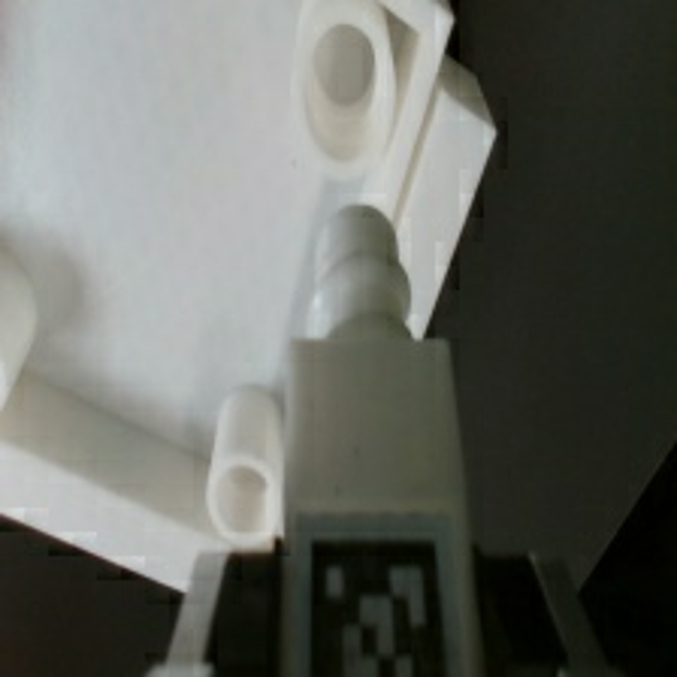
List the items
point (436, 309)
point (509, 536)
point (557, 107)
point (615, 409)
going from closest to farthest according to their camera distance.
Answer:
point (557, 107) → point (436, 309) → point (615, 409) → point (509, 536)

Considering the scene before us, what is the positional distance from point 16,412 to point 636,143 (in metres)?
0.260

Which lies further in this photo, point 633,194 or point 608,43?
point 633,194

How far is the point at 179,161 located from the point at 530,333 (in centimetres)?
15.6

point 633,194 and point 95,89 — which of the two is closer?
point 95,89

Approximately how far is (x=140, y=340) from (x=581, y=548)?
0.237 meters

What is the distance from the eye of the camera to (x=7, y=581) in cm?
26.3

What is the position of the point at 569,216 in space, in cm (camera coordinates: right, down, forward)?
(9.4, -2.7, 19.9)

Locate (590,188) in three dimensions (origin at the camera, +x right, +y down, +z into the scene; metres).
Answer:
(0.101, -0.033, 0.195)

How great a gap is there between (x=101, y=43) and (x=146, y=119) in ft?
0.065

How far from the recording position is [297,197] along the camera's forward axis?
0.192 metres

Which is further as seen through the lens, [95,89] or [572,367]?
[572,367]

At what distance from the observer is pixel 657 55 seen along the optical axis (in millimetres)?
178

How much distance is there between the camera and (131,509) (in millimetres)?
205

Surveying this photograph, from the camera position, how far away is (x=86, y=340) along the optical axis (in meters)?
0.207

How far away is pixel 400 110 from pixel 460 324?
0.259 feet

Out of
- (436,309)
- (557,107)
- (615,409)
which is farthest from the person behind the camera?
(615,409)

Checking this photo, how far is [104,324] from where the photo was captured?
20.5 cm

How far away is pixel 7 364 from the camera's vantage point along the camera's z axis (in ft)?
0.598

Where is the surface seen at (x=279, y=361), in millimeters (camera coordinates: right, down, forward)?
(-29, 7, 215)

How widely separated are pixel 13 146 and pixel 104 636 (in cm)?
17.3

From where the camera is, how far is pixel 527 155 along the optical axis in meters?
0.190

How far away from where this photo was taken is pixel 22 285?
0.632 ft
